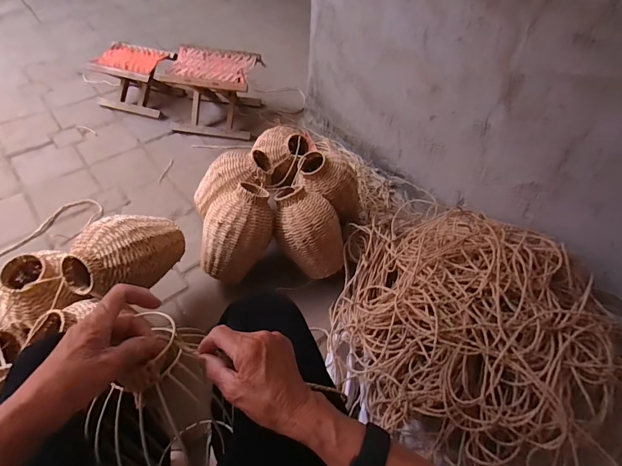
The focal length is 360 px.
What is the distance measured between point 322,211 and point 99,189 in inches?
32.19

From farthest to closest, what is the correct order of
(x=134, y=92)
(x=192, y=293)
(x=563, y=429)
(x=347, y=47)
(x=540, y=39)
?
1. (x=134, y=92)
2. (x=347, y=47)
3. (x=192, y=293)
4. (x=540, y=39)
5. (x=563, y=429)

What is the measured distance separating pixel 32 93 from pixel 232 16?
138.1 centimetres

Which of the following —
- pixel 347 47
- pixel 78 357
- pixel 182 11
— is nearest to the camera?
pixel 78 357

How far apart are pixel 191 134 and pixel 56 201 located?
0.547 m

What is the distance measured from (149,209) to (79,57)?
114.6 centimetres

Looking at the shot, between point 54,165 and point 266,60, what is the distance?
54.06 inches

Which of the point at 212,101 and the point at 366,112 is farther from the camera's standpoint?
the point at 212,101

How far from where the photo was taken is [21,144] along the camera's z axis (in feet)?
4.484

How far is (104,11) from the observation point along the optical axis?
82.01 inches

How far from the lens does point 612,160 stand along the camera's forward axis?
816mm

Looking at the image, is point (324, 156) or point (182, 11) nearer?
point (324, 156)

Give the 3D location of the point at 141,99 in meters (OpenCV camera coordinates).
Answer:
(-0.713, -0.564, 1.522)

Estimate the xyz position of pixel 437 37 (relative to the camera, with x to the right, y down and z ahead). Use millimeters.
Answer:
(334, -517, 953)

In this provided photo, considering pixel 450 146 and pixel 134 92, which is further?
pixel 134 92

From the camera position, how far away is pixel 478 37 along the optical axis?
0.890 meters

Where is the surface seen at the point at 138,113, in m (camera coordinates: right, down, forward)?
(-0.716, -0.495, 1.496)

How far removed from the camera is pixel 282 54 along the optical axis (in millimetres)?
2491

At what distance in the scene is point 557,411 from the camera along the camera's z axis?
0.677 metres

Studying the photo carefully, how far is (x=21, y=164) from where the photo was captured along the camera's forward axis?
131.1 cm

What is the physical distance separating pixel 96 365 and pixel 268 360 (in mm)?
146

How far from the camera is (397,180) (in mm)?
1346

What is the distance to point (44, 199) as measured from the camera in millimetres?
1190
